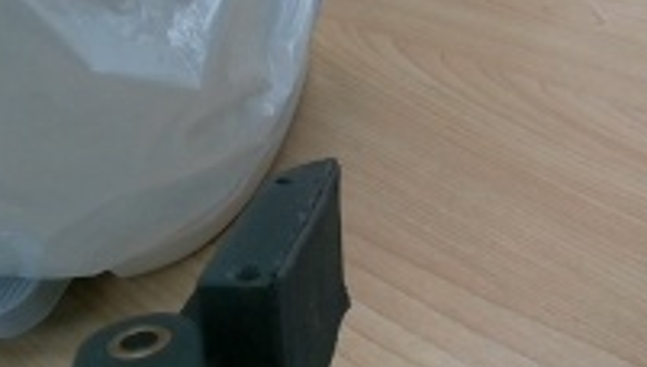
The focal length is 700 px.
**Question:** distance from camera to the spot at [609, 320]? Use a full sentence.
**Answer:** The range from the camera to the spot at [609, 320] is 19.8cm.

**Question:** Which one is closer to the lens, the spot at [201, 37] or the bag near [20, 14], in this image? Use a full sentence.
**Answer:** From the camera's viewpoint, the closer of the spot at [201, 37] and the bag near [20, 14] is the bag near [20, 14].

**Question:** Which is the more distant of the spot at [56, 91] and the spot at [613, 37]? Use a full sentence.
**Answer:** Comparing the spot at [613, 37] and the spot at [56, 91], the more distant object is the spot at [613, 37].

